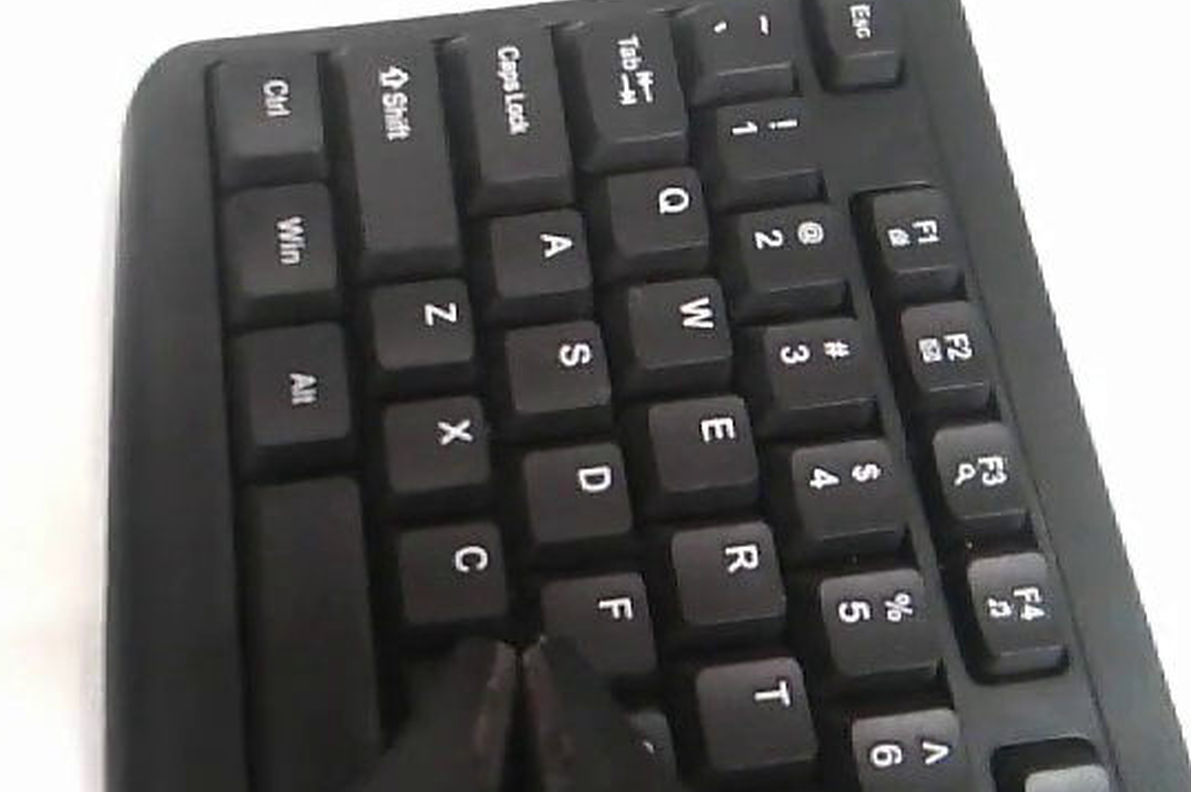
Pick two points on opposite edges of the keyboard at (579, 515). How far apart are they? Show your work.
Physical span ≈ 14.5 cm
Opposite edges: (111, 515), (1112, 515)
Span in the image = 1112 - 111 = 1001 px
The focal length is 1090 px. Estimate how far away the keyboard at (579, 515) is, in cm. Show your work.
Depth = focal length × physical span / span in the image = 1090 × 14.5 / 1001 = 15.8 cm
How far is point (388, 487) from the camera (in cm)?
15.5
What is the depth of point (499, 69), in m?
0.17
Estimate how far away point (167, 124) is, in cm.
17.7
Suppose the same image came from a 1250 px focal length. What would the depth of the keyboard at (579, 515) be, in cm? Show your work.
Depth = focal length × physical span / span in the image = 1250 × 14.5 / 1001 = 18.1 cm
